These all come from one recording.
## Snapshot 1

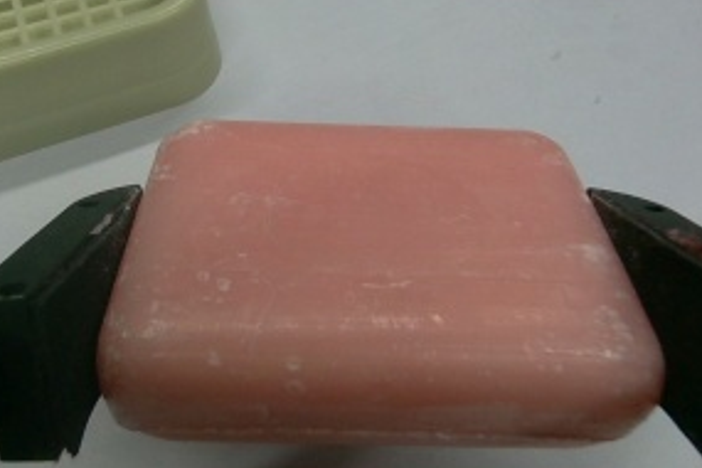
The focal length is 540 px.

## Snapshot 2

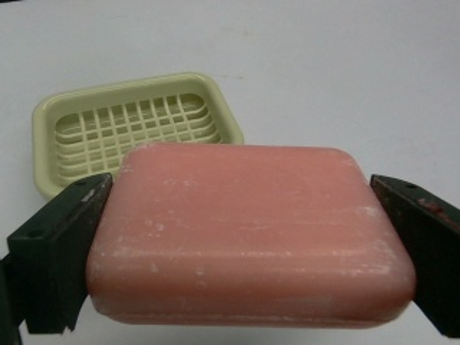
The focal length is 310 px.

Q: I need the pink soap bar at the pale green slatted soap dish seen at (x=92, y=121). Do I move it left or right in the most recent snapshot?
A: Left
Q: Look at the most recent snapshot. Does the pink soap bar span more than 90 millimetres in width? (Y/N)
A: N
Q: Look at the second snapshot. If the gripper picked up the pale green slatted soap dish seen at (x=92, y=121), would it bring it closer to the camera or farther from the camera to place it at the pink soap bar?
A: Closer
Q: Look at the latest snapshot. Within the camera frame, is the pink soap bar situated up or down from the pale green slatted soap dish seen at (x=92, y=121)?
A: Down
